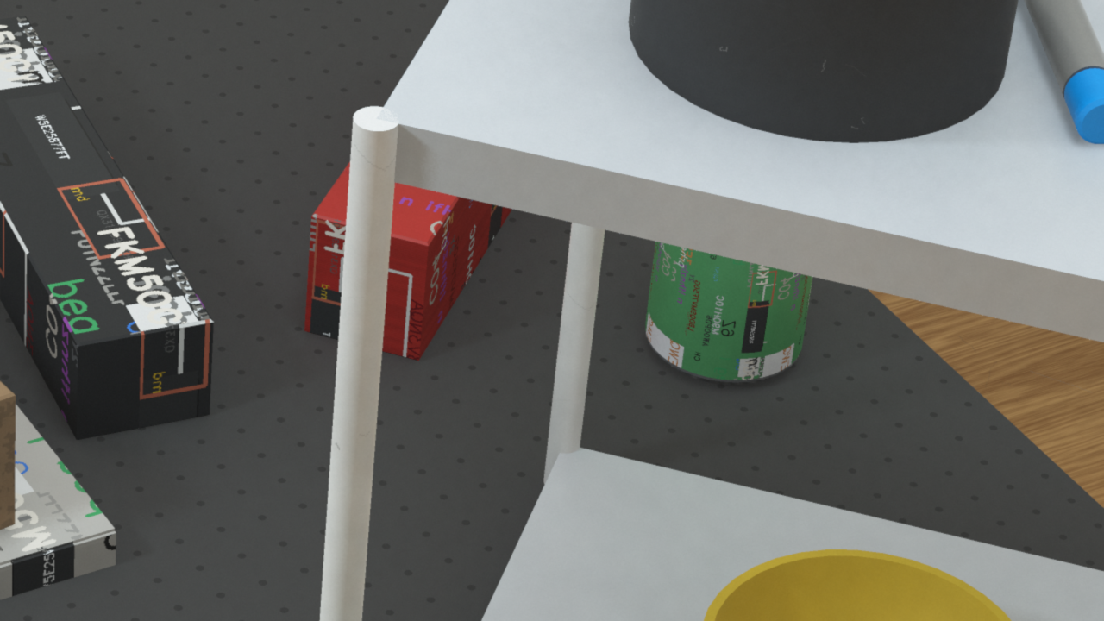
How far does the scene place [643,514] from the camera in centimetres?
113.0

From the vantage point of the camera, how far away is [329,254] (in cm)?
119.9

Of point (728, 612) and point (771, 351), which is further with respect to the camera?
point (771, 351)

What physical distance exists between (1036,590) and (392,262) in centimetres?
23.6

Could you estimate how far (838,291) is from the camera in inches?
49.88

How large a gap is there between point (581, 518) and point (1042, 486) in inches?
6.35

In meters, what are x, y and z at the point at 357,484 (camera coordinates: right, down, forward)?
(-0.046, 0.041, 0.859)

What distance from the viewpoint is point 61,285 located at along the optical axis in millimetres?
1163

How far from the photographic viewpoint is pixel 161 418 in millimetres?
1169

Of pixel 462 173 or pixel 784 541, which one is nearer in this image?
pixel 462 173

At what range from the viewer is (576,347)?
112.9 cm

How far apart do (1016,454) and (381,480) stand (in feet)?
0.688

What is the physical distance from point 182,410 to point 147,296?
39 millimetres

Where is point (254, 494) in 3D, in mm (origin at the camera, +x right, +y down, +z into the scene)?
(-93, 58, 1146)

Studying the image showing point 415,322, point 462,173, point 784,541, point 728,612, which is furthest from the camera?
point 415,322

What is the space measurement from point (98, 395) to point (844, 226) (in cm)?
42.0

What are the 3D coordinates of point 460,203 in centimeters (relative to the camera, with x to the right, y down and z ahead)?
(-3.0, -3.6, 121.2)

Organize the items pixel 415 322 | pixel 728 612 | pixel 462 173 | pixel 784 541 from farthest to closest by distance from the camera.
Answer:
1. pixel 415 322
2. pixel 784 541
3. pixel 728 612
4. pixel 462 173

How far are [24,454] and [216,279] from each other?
0.133 metres

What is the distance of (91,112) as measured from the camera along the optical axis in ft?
4.328

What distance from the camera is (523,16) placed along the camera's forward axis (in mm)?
849

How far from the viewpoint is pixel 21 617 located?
3.570 feet

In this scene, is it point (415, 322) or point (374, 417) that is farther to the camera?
point (415, 322)
